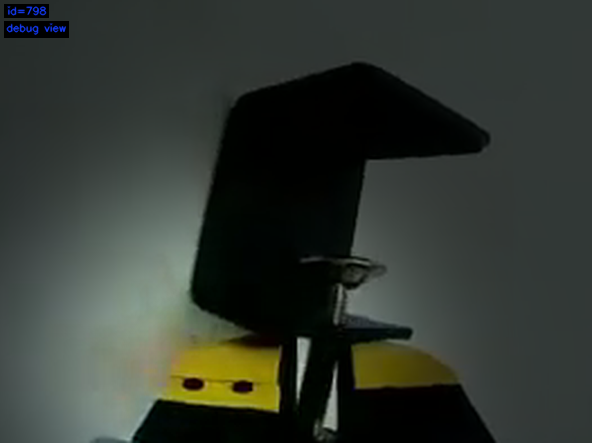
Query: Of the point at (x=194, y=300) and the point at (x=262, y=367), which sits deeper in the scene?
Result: The point at (x=194, y=300)
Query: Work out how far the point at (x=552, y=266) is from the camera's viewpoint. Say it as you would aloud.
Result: Twenty-six centimetres
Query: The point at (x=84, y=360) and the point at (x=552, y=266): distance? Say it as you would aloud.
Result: Twenty-six centimetres
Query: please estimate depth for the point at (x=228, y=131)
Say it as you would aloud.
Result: Twelve centimetres
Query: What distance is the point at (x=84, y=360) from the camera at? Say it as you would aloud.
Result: Eleven centimetres
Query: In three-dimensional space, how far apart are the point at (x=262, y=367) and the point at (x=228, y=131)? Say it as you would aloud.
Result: Six centimetres
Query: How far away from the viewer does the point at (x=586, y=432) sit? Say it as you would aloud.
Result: Thirty-six centimetres
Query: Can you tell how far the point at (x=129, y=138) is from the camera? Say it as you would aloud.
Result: Eleven centimetres
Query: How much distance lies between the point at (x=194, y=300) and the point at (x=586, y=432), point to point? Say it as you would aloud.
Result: Forty-three centimetres
